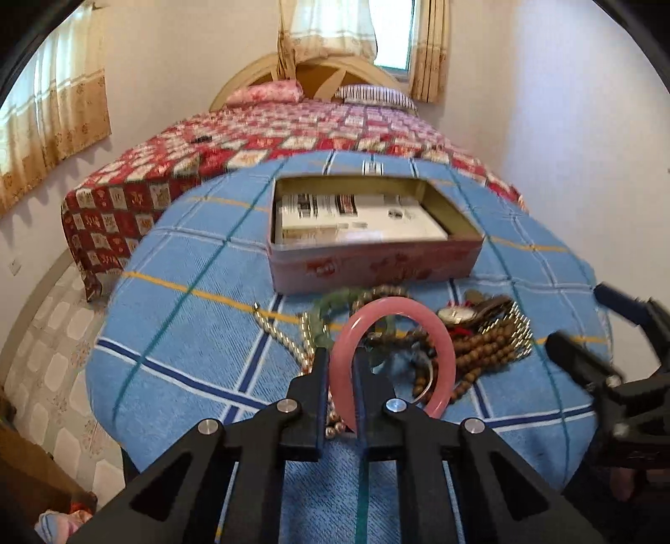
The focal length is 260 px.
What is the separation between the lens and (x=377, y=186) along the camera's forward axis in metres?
0.318

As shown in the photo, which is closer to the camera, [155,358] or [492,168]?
[155,358]

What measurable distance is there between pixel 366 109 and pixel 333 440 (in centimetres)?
180.3

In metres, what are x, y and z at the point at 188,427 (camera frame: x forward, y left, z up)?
(0.109, 0.082, -0.077)

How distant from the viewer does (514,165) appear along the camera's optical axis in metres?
1.449

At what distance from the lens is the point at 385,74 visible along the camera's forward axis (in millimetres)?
1632

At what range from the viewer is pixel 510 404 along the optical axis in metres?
0.137

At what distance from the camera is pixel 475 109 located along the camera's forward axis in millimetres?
1719

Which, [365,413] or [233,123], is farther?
[233,123]

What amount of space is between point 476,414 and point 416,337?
70 millimetres

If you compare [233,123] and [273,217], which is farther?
[233,123]

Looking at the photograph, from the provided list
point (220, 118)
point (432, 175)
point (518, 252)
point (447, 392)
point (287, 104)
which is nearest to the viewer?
point (447, 392)

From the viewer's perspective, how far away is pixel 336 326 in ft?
0.634

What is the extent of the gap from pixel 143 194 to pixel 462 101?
8.247 feet

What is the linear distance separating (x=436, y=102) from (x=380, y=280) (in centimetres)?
243.4

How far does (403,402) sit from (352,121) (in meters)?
1.139

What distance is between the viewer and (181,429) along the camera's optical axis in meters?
0.107

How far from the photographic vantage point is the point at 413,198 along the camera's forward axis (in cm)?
33.6

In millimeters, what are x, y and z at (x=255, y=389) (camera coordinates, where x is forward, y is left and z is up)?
(144, 50, -62)

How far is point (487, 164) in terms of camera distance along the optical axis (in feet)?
5.944

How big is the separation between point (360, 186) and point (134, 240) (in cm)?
77.4

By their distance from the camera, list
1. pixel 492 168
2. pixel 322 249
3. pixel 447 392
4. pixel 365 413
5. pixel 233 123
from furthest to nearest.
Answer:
pixel 492 168, pixel 233 123, pixel 322 249, pixel 447 392, pixel 365 413

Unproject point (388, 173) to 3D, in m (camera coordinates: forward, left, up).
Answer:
(0.412, -0.089, 0.201)
